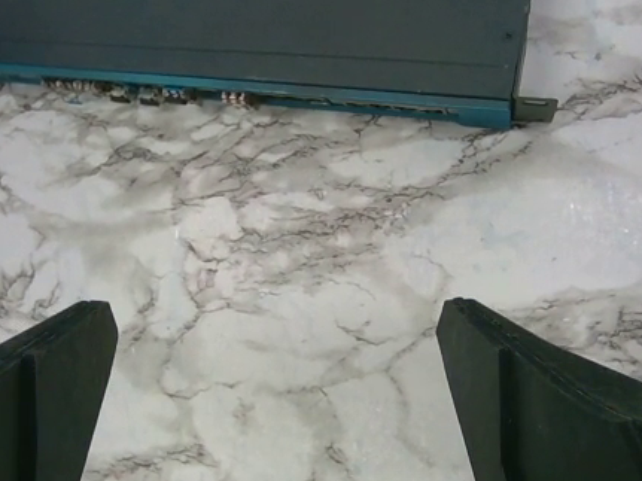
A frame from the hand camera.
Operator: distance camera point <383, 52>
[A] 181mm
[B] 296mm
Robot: B
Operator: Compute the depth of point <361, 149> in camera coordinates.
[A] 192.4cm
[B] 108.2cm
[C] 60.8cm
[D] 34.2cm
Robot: D
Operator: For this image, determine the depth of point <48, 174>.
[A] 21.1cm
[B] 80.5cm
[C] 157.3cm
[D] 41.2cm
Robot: D
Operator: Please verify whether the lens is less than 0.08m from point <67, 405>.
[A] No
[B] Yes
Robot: A
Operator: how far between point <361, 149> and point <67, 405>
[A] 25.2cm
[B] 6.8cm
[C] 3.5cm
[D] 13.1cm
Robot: A
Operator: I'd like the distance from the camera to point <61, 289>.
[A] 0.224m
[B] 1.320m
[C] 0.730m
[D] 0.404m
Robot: D
